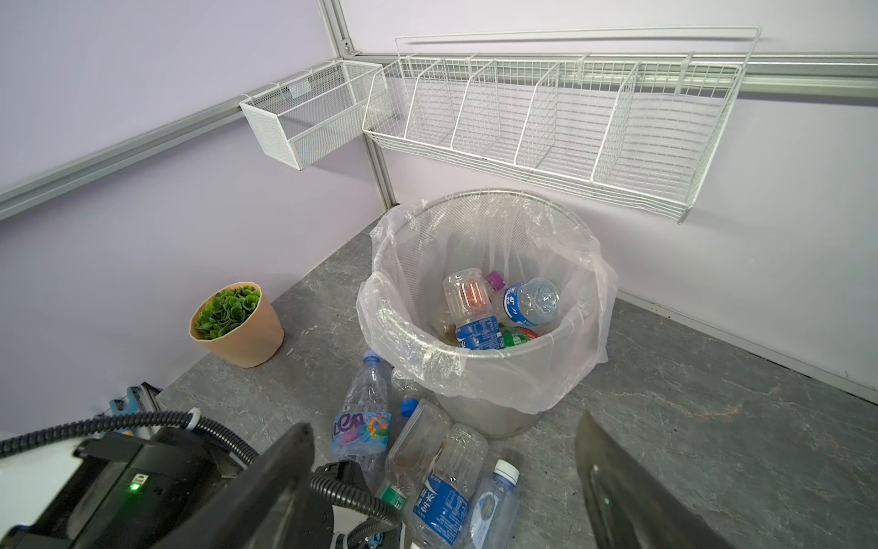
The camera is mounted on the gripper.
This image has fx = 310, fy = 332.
Operator: Which horizontal direction in the frame should the gripper slide to get away from the plastic bag at (492, 229)?
Robot: left
Operator: Is the blue label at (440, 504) situated within 0.5m of the tips of the gripper's fingers, straight-line? Yes or no?
Robot: yes
Operator: Vertical direction only, in the image: which way is the blue label from the plastic bag at (492, 229), up or down?
Robot: down
